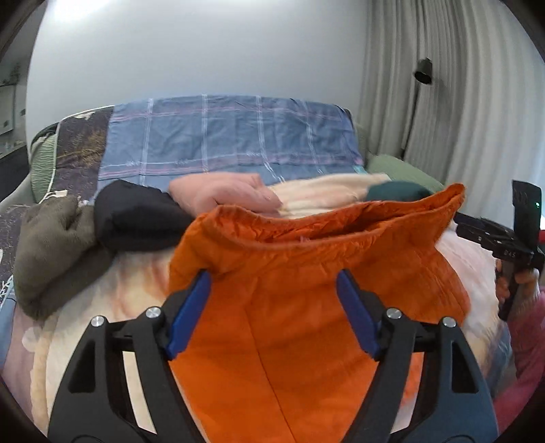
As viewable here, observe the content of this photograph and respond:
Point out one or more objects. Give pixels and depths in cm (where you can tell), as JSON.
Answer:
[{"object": "cream blanket", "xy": [136, 279], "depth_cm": 29.9}, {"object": "red sleeve", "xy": [521, 341]}, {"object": "blue plaid cover", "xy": [221, 136], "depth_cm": 101.7}, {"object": "puffy orange jacket", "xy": [307, 273]}]

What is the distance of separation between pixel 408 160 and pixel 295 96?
2.983 ft

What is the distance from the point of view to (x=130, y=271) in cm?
31.3

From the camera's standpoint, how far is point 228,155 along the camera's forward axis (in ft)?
3.317

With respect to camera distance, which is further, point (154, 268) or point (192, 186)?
point (192, 186)

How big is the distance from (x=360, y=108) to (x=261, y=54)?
95.5cm

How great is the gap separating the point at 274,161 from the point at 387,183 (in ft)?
1.990

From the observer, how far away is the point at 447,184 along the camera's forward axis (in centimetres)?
95.5

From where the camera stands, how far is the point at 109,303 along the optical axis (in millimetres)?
246

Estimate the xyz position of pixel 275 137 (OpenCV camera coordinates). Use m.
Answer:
(0.018, -0.439, 1.117)

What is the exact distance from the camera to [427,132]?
98.5 cm

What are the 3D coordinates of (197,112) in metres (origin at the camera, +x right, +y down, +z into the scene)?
(-0.403, -0.553, 0.977)

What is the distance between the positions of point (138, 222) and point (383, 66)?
1816mm

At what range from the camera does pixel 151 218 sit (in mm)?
337

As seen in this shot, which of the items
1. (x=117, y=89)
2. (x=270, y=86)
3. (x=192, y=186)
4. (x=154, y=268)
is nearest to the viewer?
(x=154, y=268)

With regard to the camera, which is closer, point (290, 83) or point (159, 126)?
point (159, 126)

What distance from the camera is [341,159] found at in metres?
1.220

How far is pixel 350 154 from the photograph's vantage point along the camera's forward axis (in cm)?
125.0
